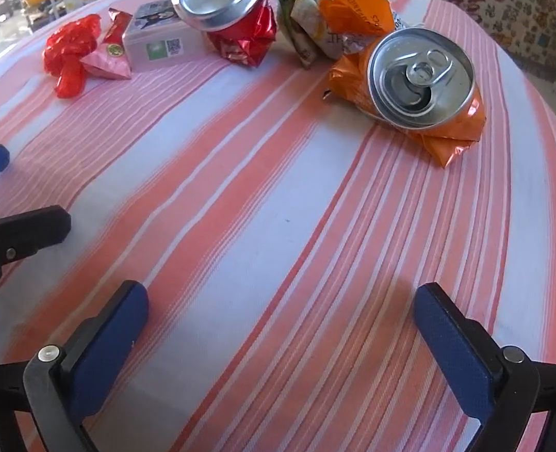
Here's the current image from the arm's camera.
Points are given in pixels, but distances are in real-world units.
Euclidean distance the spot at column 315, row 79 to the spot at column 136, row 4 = 296 mm
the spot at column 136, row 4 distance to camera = 299 mm
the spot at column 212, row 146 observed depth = 149 mm
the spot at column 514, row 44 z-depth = 651 mm
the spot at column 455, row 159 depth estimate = 144 mm
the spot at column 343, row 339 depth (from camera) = 100 mm
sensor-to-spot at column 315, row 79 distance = 182 mm
